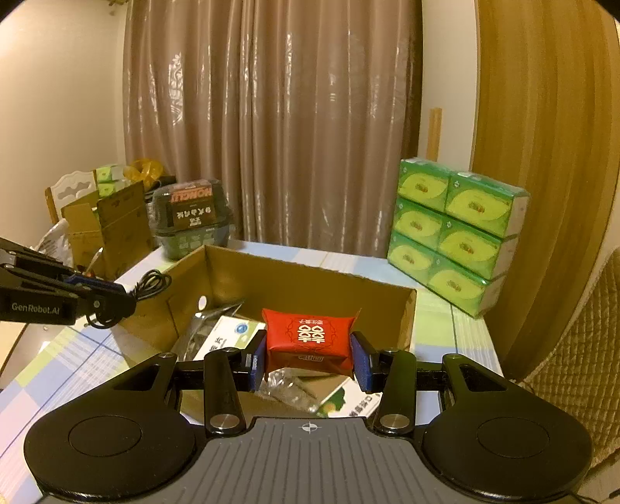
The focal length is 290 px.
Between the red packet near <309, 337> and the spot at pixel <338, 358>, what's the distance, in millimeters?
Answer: 16 millimeters
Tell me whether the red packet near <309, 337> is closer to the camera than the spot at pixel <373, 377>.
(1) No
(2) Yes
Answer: (1) No
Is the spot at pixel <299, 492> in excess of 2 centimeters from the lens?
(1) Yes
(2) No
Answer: (1) Yes
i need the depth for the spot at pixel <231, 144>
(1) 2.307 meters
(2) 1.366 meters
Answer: (2) 1.366 meters
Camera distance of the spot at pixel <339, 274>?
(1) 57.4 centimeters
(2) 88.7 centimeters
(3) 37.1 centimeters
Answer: (3) 37.1 centimeters
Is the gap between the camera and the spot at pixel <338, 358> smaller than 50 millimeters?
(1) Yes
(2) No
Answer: (2) No
